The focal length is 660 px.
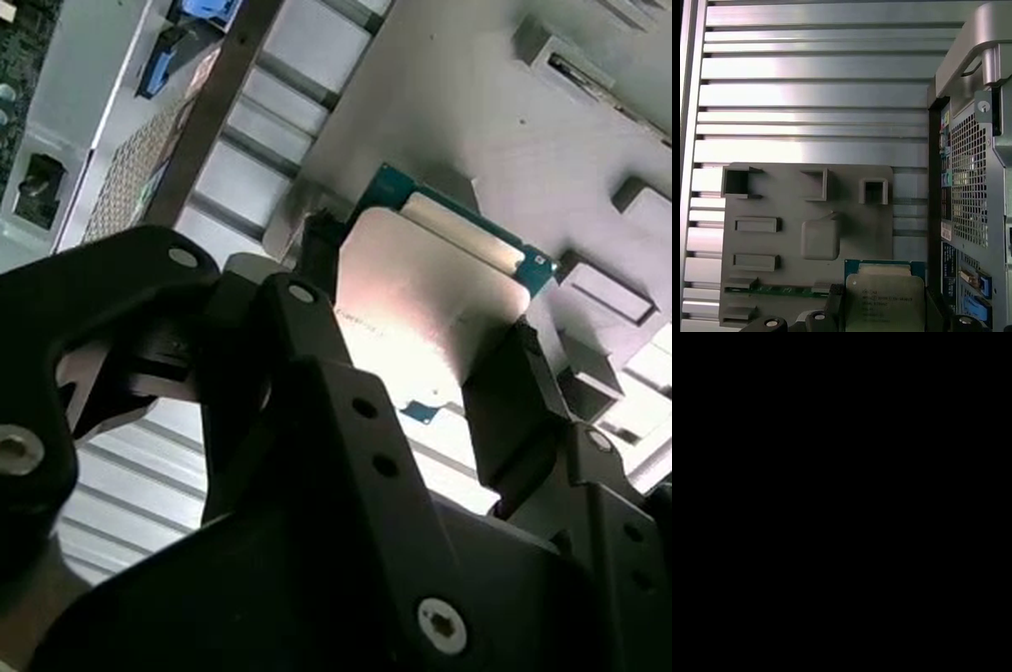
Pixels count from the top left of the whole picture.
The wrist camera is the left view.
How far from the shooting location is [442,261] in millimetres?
145

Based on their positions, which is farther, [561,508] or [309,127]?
[309,127]

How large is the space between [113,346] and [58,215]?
9.1cm

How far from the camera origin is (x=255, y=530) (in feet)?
0.241

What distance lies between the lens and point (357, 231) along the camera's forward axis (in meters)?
0.143

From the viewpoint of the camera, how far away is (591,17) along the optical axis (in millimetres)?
284

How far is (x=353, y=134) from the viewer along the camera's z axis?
1.046 feet

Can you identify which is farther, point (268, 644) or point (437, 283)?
point (437, 283)

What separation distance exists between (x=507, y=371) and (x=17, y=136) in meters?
0.271

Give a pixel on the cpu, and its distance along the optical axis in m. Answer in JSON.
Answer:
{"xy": [432, 296], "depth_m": 0.147}

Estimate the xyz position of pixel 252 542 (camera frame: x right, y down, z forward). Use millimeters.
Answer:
(-9, 22, 72)

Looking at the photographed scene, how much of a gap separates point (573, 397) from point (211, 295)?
0.307m

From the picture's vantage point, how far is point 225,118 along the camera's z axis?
0.307m

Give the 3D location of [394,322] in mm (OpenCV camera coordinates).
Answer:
(13, -3, 148)

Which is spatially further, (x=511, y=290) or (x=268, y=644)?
(x=511, y=290)

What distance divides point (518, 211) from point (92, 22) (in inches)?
9.27

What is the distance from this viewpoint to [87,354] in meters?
0.090

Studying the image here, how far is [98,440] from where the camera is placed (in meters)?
0.437
